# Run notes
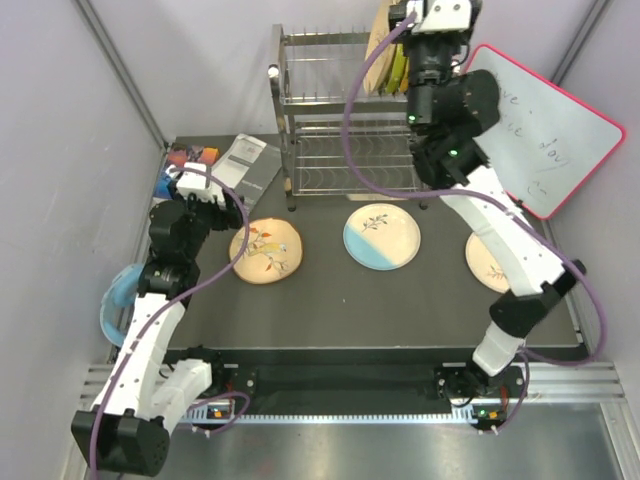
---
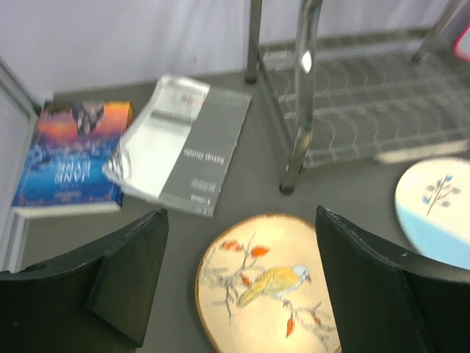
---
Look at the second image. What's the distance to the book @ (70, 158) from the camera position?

about 45.9 cm

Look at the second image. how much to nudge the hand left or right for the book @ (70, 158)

left 27.5 cm

